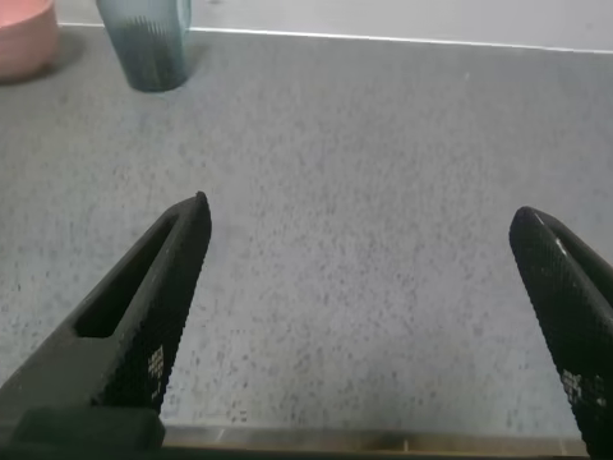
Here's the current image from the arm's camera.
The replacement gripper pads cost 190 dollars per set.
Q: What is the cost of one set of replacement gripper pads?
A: One set of replacement gripper pads costs 190 dollars.
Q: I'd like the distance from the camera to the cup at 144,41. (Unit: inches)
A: 18.0 inches
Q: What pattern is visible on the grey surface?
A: The grey surface is covered with small, darker speckles.
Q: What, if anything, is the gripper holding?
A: Nothing.
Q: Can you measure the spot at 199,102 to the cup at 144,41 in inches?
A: 3.3 inches
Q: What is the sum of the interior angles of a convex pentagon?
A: The interior angles of a convex pentagon sum to 540 degrees.
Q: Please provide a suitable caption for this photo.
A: An open gripper is positioned above a grey tabletop, with two containers near the far left corner.
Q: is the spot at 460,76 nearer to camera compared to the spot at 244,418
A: no
